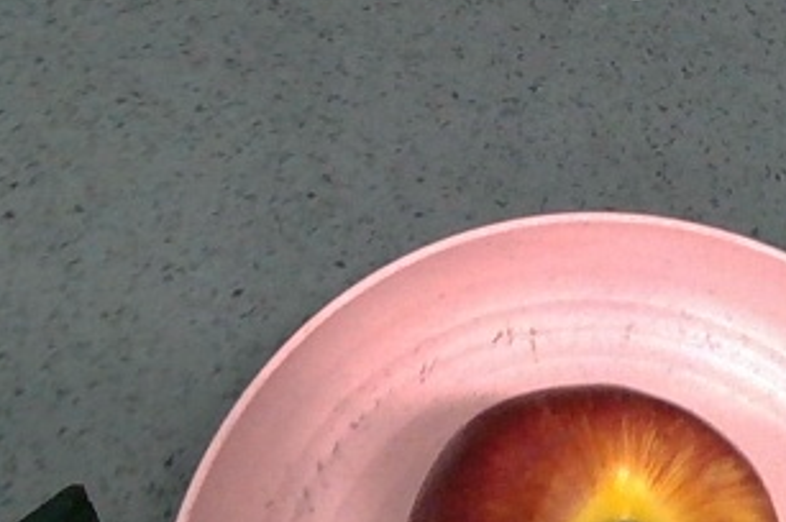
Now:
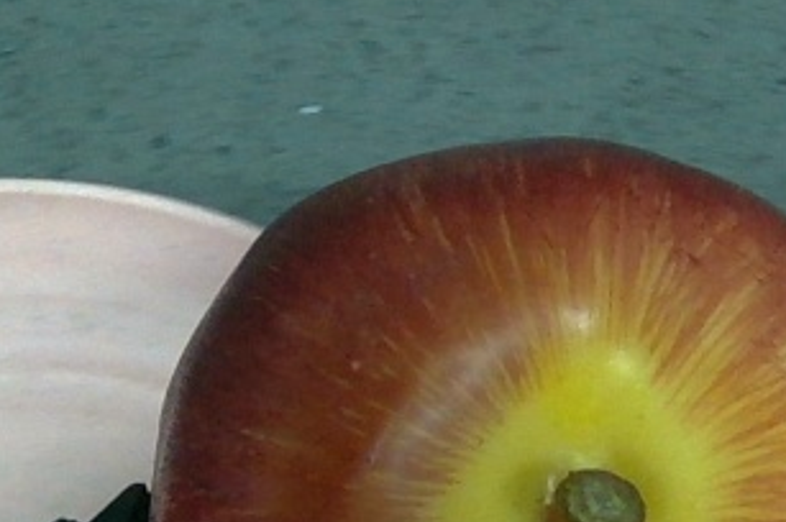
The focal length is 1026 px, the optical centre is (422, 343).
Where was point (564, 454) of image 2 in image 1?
moved
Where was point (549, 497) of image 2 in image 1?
moved
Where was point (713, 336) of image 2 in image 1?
moved
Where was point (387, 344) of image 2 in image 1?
moved
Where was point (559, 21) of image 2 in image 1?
out of view
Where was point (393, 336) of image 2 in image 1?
moved
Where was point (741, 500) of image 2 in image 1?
moved
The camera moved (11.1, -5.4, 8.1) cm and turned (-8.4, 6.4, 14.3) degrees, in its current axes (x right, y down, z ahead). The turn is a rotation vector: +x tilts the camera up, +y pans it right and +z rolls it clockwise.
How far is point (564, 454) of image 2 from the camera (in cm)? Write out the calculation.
Same point in image 1: it moved, so can't triangulate
Estimated depth ≈ 8.0 cm
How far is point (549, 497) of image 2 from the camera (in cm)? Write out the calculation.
Same point in image 1: it moved, so can't triangulate
Estimated depth ≈ 7.9 cm
